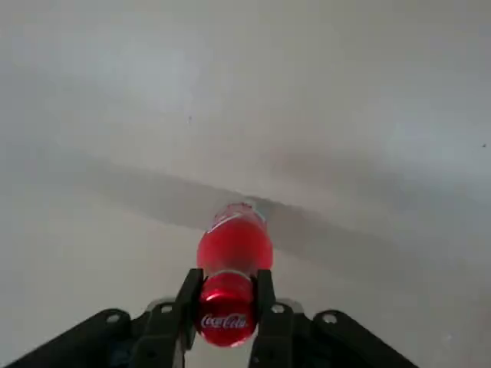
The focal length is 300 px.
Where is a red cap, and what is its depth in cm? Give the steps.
Location: (225, 322)
Edge pixels: (225, 271), (225, 346)
Apparent size = 346 - 271 = 75 px
True size: about 3.0 cm
Distance = focal length * true size / apparent size = 300 * 3.0 / 75 = 12.0 cm
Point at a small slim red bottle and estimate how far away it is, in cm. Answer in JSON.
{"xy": [235, 247], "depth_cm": 17.3}
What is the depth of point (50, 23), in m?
0.29
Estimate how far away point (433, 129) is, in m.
0.29
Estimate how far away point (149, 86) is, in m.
0.30
